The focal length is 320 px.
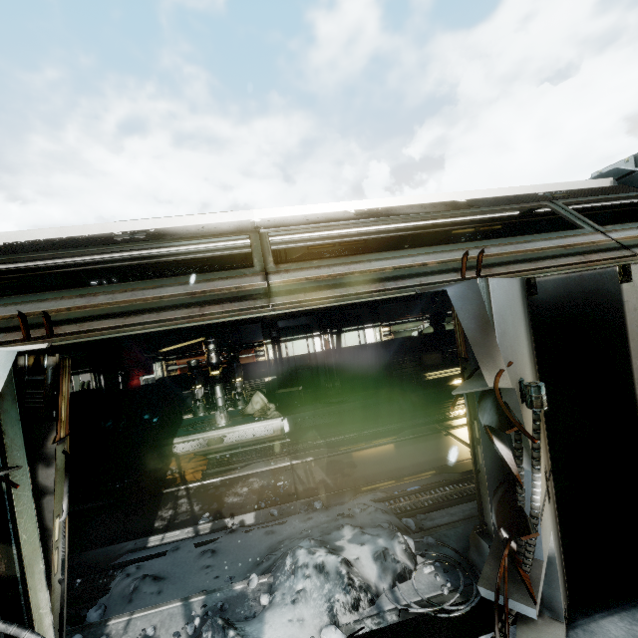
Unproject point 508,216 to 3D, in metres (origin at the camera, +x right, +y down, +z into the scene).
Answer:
(2.63, -1.42, 4.42)

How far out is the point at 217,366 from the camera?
8867mm

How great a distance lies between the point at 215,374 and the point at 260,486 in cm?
362

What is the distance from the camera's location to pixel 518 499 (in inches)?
80.2

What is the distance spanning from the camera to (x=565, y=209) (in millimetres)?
3801

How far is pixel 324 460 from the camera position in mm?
6816

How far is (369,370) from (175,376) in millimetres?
6384

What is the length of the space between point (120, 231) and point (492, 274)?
16.4ft

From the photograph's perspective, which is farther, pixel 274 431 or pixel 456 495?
pixel 274 431

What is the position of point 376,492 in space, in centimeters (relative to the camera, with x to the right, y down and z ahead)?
(96, 292, 536)

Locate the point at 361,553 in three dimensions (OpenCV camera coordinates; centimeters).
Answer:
(44, 243, 330)

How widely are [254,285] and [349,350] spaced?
8.51 meters

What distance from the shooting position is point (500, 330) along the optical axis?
1773 mm

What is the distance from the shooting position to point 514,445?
205 cm

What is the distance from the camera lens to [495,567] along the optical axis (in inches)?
80.1

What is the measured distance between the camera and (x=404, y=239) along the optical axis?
769 centimetres

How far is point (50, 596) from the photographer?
89.5 inches

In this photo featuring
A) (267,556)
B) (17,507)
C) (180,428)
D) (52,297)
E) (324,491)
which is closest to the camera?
(17,507)

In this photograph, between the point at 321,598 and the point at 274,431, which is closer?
the point at 321,598

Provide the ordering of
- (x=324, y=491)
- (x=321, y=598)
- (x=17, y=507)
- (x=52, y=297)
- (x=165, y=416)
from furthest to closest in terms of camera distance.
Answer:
(x=165, y=416), (x=324, y=491), (x=321, y=598), (x=52, y=297), (x=17, y=507)

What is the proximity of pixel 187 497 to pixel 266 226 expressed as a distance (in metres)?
5.25

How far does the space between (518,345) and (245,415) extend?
8.46m

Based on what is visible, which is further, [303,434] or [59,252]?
[303,434]
